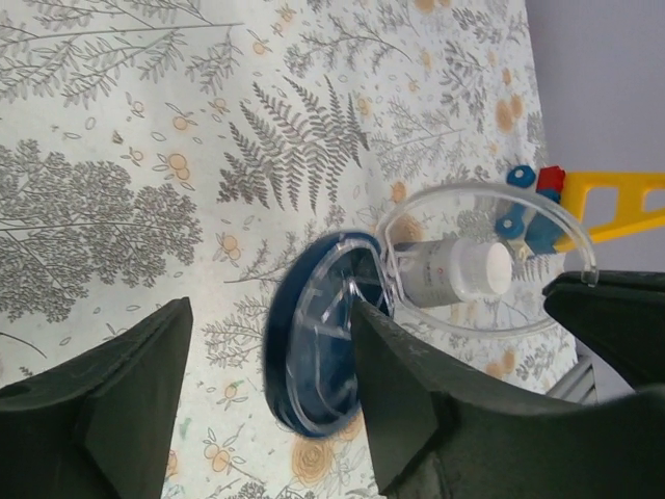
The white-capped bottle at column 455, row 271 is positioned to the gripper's right.
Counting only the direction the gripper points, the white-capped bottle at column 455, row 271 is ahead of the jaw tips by 0.12 metres.
